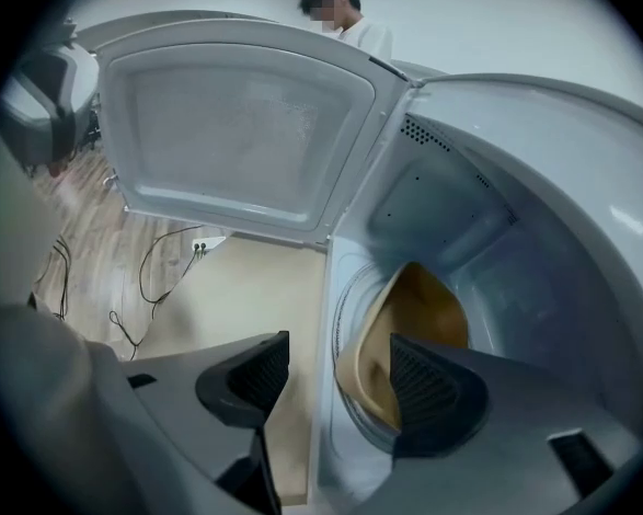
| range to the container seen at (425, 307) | 0.191 m |
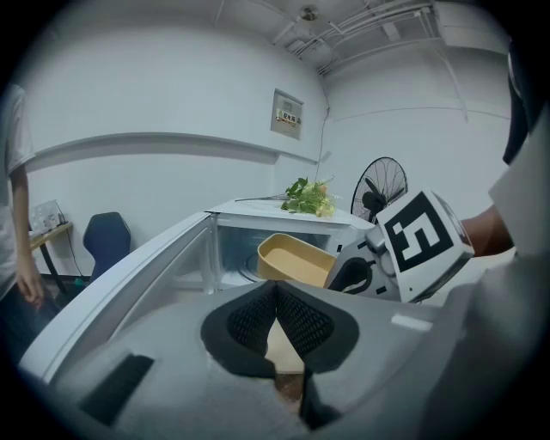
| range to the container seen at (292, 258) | 0.290 m |
